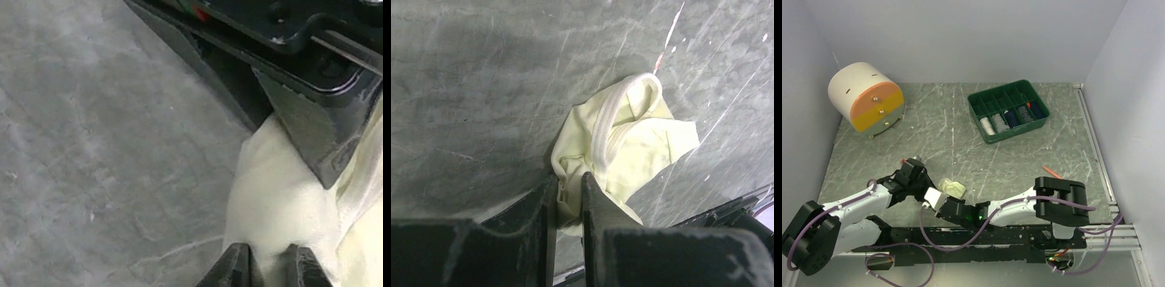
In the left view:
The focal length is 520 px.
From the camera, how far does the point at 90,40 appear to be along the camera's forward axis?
0.17 metres

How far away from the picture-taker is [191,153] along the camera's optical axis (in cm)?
17.3

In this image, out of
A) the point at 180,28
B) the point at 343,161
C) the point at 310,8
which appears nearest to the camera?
the point at 310,8

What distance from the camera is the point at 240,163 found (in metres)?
0.16

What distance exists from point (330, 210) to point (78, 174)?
7.8cm

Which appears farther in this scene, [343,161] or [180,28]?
[343,161]

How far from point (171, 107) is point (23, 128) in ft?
0.14

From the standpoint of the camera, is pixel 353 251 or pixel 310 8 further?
pixel 353 251

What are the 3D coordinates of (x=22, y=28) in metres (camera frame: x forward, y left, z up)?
(0.173, 0.049, 0.034)

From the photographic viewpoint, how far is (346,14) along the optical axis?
0.244ft

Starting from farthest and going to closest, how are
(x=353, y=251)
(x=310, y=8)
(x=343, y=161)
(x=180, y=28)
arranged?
(x=353, y=251) → (x=343, y=161) → (x=180, y=28) → (x=310, y=8)

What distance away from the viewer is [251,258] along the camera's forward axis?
0.15m

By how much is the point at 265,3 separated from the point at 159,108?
96 millimetres

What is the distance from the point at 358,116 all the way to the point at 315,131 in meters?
0.01

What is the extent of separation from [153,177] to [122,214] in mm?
15

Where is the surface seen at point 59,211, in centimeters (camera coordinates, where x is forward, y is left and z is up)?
(16.4, 3.8, -2.1)

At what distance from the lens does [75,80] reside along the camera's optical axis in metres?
0.17

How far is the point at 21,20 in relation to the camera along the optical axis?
17.3 centimetres

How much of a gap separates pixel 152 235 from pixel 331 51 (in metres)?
0.10

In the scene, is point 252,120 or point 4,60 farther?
point 4,60

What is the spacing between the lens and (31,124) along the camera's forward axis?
16.8 cm

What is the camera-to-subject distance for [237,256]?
0.451 feet

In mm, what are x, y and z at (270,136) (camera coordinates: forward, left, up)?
(150, -23, 2)
